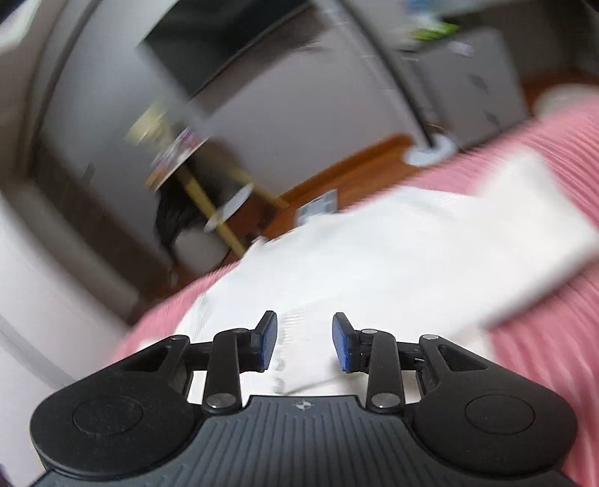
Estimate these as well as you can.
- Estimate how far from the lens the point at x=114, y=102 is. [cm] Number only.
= 142.6
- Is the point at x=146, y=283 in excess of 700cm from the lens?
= no
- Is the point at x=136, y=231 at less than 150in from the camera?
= yes
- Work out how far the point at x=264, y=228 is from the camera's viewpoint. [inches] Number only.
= 72.7
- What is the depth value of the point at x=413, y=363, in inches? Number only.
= 3.4
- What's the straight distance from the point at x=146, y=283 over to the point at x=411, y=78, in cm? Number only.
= 312.4
